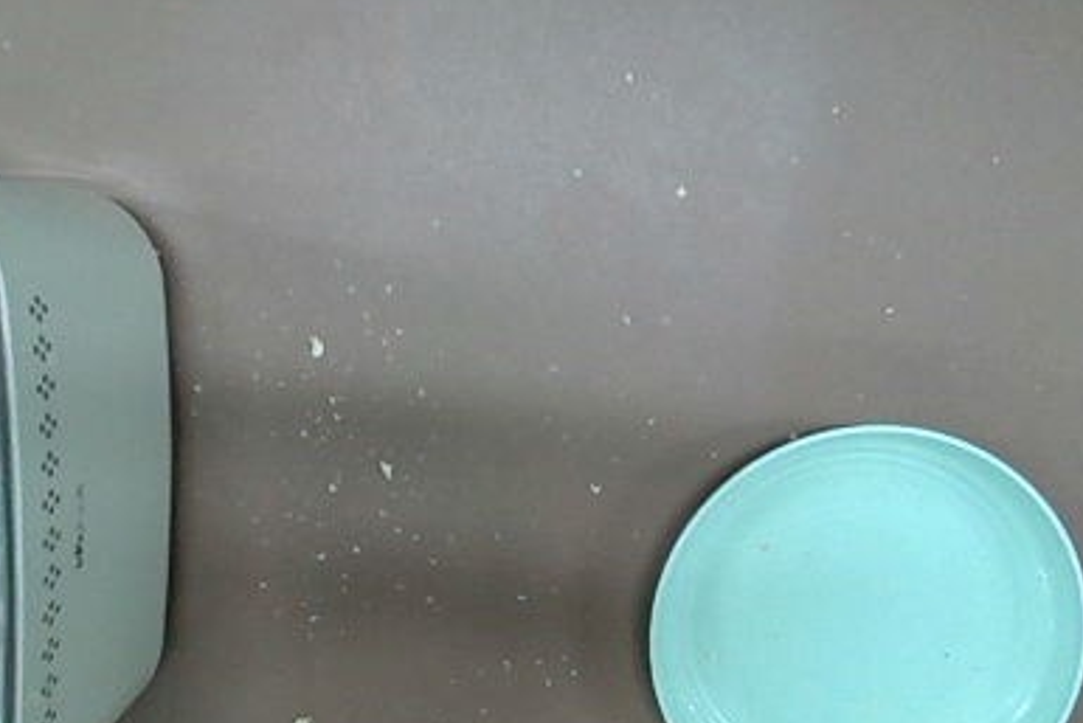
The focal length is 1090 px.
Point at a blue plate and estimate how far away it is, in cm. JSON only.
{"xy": [870, 637], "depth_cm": 51.1}
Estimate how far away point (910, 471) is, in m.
0.50
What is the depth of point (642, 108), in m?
0.49
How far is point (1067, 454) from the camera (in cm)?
50.3
